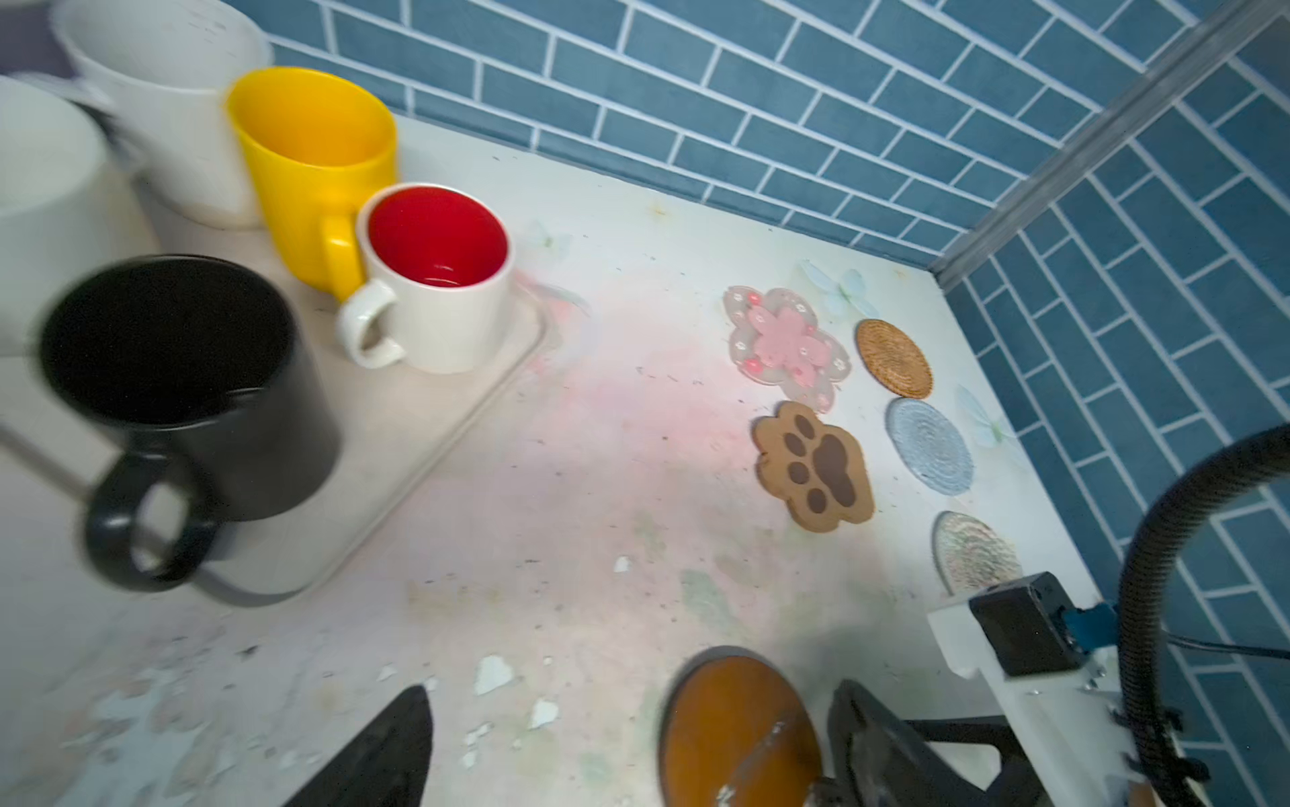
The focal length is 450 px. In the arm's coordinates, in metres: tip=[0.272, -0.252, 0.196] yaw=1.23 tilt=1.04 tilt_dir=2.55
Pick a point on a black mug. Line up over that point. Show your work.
Black mug: at (172, 348)
Spot straight below the gripper: (498, 701)
Offset right in the image ≈ -0.184 m
Offset up in the image ≈ 0.143 m
Image right, in the arm's axes = (cos(yaw), sin(yaw)) = (cos(1.23), sin(1.23)) = (0.334, 0.942)
Image up, in the arm's axes = (-sin(yaw), cos(yaw)) = (-0.942, 0.334)
Move = offset right * image right + offset up * image up = -0.184 * (0.334, 0.942) + 0.143 * (-0.942, 0.334) = (-0.196, -0.126) m
Target = tip + move = (0.272, -0.252) + (-0.196, -0.126) = (0.076, -0.378) m
Length of the move = sqrt((-0.196)^2 + (-0.126)^2) = 0.233 m
Already lined up (within 0.02 m)? 0.233 >= 0.02, so no
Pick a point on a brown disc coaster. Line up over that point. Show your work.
Brown disc coaster: at (736, 741)
Spot straight below the gripper: (498, 701)
Offset right in the image ≈ 0.147 m
Offset up in the image ≈ -0.021 m
Image right, in the arm's axes = (cos(yaw), sin(yaw)) = (cos(1.23), sin(1.23)) = (0.334, 0.942)
Image up, in the arm's axes = (-sin(yaw), cos(yaw)) = (-0.942, 0.334)
Move = offset right * image right + offset up * image up = 0.147 * (0.334, 0.942) + (-0.021) * (-0.942, 0.334) = (0.069, 0.131) m
Target = tip + move = (0.272, -0.252) + (0.069, 0.131) = (0.341, -0.121) m
Length of the move = sqrt(0.069^2 + 0.131^2) = 0.148 m
Already lined up (within 0.02 m)? 0.148 >= 0.02, so no
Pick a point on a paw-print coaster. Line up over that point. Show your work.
Paw-print coaster: at (813, 472)
Spot straight below the gripper: (498, 701)
Offset right in the image ≈ 0.249 m
Offset up in the image ≈ 0.165 m
Image right, in the arm's axes = (cos(yaw), sin(yaw)) = (cos(1.23), sin(1.23)) = (0.334, 0.942)
Image up, in the arm's axes = (-sin(yaw), cos(yaw)) = (-0.942, 0.334)
Move = offset right * image right + offset up * image up = 0.249 * (0.334, 0.942) + 0.165 * (-0.942, 0.334) = (-0.072, 0.290) m
Target = tip + move = (0.272, -0.252) + (-0.072, 0.290) = (0.200, 0.038) m
Length of the move = sqrt((-0.072)^2 + 0.290^2) = 0.299 m
Already lined up (within 0.02 m)? 0.299 >= 0.02, so no
